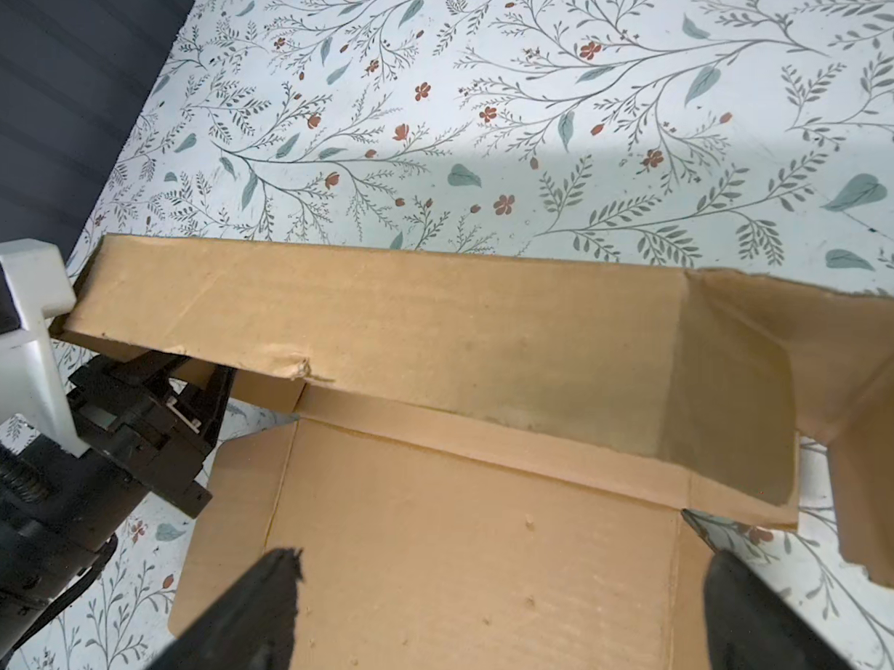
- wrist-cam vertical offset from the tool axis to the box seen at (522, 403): up by 0.8 cm
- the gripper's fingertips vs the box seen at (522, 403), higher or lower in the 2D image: lower
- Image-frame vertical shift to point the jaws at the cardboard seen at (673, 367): up
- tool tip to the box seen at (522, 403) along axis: 3.9 cm
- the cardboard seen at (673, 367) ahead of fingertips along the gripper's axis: 3.7 cm
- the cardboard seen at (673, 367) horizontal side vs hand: right
